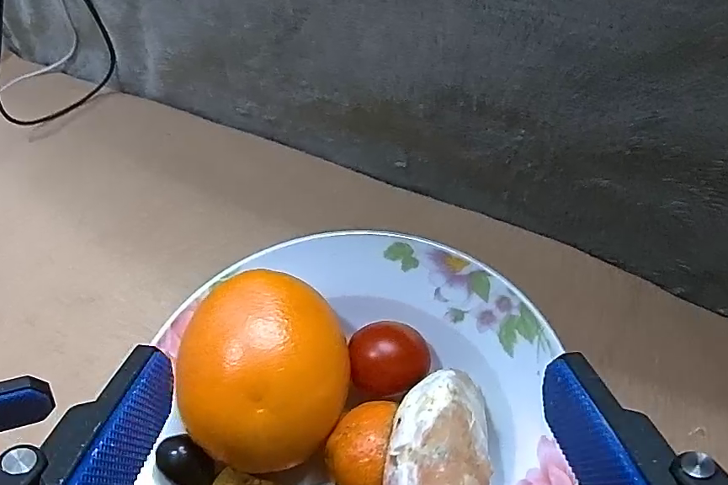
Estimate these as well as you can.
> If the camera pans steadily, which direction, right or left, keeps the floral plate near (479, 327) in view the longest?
Right
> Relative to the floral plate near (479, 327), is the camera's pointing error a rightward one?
No
